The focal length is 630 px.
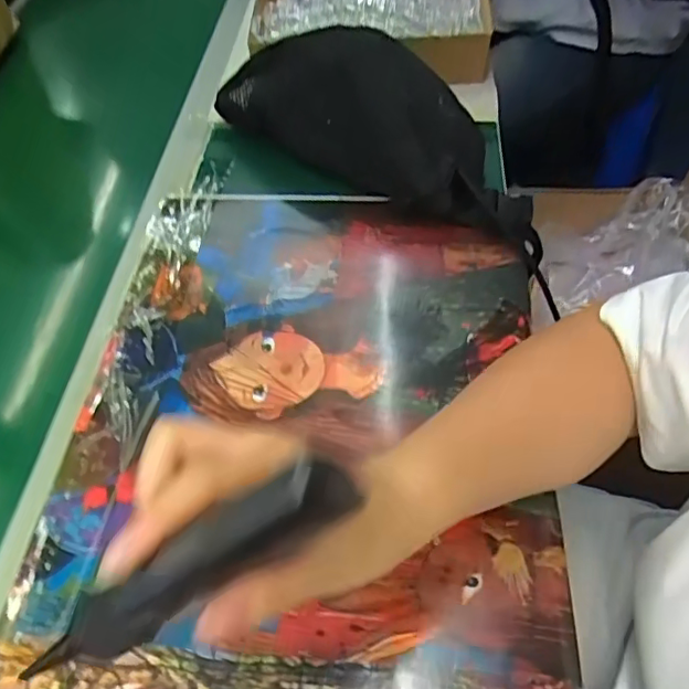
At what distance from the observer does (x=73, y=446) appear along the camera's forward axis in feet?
1.435

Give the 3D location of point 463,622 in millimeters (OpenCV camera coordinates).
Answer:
(66, 154, 347)

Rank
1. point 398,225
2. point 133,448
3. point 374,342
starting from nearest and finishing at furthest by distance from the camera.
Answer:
point 133,448, point 374,342, point 398,225

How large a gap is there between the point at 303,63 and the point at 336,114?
0.175ft

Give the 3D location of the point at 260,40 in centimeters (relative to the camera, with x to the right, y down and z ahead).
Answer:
(-9.0, -32.6, 67.4)

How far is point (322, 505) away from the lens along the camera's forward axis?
22.4cm

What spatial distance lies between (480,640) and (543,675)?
0.035 metres

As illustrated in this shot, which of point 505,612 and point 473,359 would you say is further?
point 473,359

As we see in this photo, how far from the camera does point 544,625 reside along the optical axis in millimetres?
345

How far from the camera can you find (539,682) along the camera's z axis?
0.327 metres

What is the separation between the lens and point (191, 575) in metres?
0.211

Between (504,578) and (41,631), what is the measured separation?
268mm

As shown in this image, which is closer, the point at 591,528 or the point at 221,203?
the point at 591,528

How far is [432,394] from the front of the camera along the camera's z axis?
44.1 cm

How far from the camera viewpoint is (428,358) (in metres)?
0.461

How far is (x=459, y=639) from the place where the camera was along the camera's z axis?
1.121 ft

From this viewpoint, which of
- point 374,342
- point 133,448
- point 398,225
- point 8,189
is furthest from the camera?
point 8,189

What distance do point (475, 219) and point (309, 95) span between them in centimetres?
20.5

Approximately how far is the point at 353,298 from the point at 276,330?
0.067 metres

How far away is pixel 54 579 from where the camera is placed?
378 millimetres

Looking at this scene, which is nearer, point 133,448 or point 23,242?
point 133,448

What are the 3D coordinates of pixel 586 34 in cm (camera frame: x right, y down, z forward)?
(38.2, -48.9, 99.3)

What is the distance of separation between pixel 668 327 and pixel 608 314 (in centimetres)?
3.9
